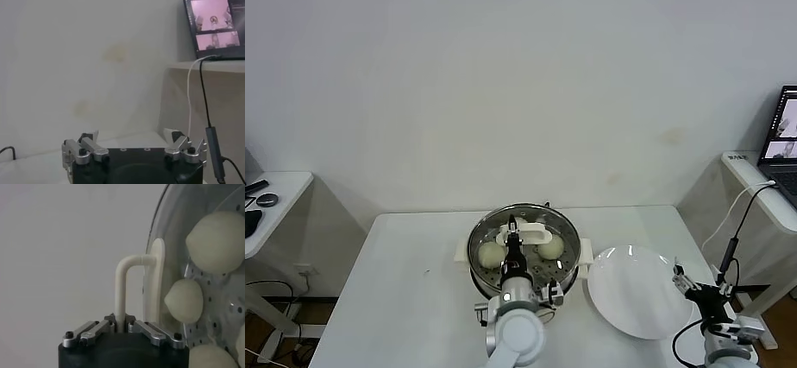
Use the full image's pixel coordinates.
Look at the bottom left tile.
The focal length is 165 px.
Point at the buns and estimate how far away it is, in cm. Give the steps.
Position in the image: (219, 240)
Opposite edges: (197, 222), (242, 260)
Apparent span = sqrt((242 - 197)**2 + (260 - 222)**2) = 59 px
Real span ~ 6.3 cm
Depth = focal length * real span / apparent span = 165 * 6.3 / 59 = 17.6 cm
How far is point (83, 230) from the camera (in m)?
0.492
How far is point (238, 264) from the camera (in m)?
0.178
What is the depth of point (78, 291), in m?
0.537
